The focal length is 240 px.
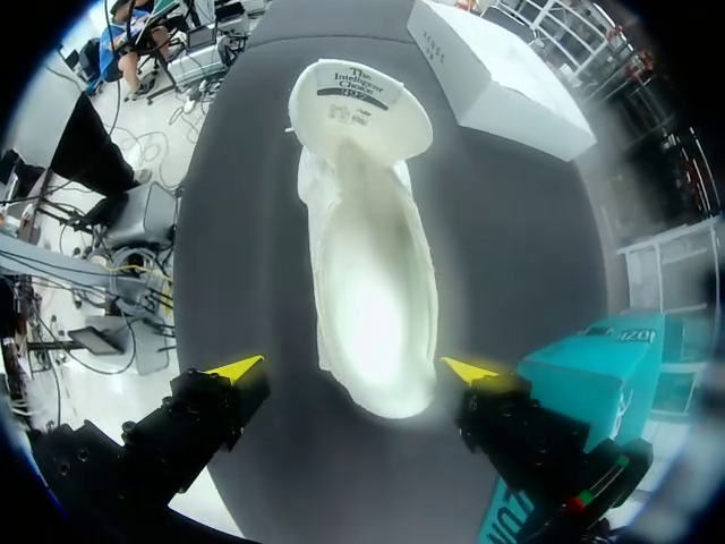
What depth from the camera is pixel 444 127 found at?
269 mm

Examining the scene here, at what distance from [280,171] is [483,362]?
0.311m

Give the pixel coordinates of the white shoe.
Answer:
(369,282)

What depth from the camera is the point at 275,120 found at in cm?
24.9

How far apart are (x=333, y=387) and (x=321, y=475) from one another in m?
0.119

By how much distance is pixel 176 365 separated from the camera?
2.564 ft

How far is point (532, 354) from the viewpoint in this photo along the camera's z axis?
0.761ft

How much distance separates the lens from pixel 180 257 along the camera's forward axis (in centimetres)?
21.6

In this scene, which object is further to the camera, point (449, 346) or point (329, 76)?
point (449, 346)

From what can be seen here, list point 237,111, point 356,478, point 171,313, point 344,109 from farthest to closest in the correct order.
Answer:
point 171,313 > point 237,111 > point 356,478 > point 344,109

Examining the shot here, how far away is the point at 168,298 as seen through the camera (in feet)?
2.516

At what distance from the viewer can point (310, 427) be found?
0.673ft

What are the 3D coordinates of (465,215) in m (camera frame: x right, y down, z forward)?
(0.127, -0.066, 0.251)

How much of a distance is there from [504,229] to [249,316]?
0.309 meters

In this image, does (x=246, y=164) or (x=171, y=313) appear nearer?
(x=246, y=164)

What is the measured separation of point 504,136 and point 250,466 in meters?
0.575

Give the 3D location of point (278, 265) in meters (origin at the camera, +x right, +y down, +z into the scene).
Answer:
(-0.075, -0.007, 0.225)

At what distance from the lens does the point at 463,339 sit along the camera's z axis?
231mm
